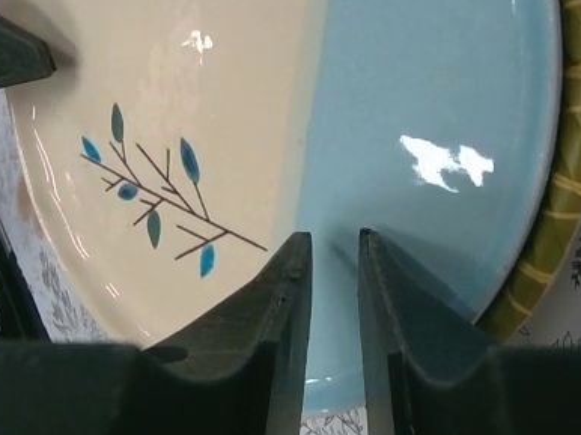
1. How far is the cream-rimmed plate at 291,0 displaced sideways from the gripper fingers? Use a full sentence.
Laterally, the cream-rimmed plate at 291,0 lies away from the gripper tips by 12 mm to the left.
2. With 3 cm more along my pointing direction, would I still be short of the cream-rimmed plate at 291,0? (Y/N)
Y.
